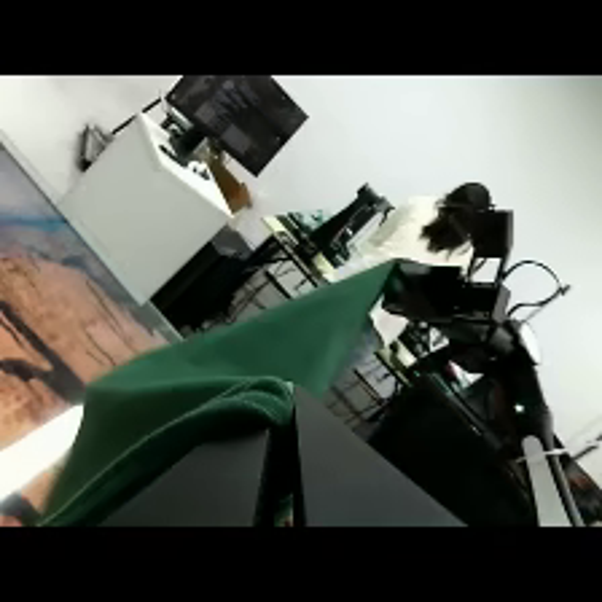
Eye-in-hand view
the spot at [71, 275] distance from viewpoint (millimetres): 1169
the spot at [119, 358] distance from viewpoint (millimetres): 1110
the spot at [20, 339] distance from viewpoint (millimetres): 933
